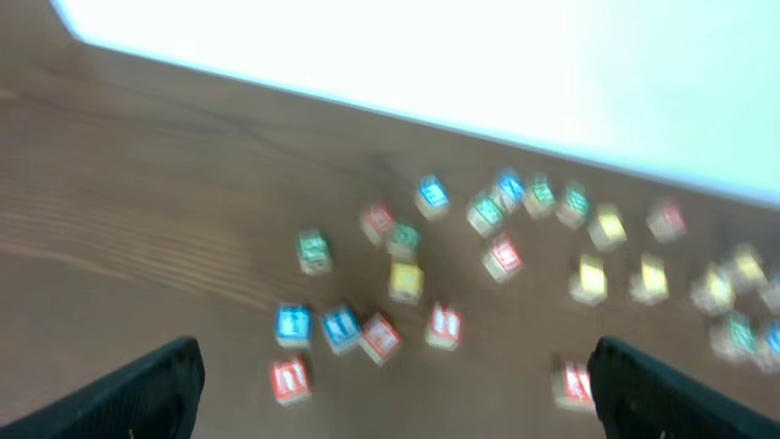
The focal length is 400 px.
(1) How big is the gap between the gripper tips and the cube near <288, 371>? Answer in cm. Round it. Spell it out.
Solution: Thirty-two centimetres
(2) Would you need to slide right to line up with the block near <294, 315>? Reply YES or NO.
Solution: NO
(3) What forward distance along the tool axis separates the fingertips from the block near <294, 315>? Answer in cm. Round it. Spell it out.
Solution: Twenty-five centimetres
